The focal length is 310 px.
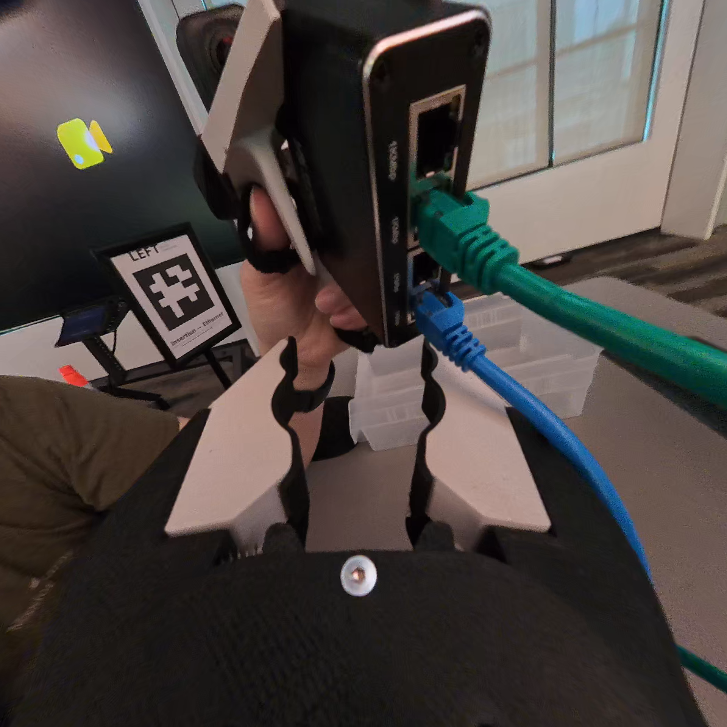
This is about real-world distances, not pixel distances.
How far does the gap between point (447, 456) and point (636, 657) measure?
0.138 feet

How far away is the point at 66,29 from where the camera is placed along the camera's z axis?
38.89 inches

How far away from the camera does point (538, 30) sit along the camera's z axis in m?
2.12

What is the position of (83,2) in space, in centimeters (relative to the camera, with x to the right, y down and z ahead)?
(-88.1, -113.4, 95.9)

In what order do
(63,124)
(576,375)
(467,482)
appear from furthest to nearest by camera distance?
(63,124), (576,375), (467,482)

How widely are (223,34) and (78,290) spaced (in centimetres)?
180.8

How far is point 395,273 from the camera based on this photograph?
3.46 inches

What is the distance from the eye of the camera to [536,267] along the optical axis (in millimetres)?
2763

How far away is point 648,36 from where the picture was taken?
214.7 centimetres

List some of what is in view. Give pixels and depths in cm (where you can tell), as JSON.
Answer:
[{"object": "clear plastic bin", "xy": [524, 368]}, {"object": "green cord", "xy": [511, 271]}, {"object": "framed marker sign", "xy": [173, 295], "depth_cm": 77.4}, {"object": "switch", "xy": [377, 177], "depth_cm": 6.5}, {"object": "dark monitor", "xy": [78, 157], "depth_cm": 116.6}, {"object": "top port", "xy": [436, 133], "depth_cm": 6.5}]

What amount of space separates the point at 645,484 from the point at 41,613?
1.845ft

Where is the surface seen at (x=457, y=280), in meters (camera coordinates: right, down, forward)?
(0.870, -0.762, 2.807)

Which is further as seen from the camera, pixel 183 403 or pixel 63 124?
pixel 183 403

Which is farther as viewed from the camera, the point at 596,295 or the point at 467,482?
the point at 596,295

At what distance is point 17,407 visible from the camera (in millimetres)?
277

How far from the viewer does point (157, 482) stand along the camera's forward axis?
2.75 inches

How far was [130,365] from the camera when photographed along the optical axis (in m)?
2.86

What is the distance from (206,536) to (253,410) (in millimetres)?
37
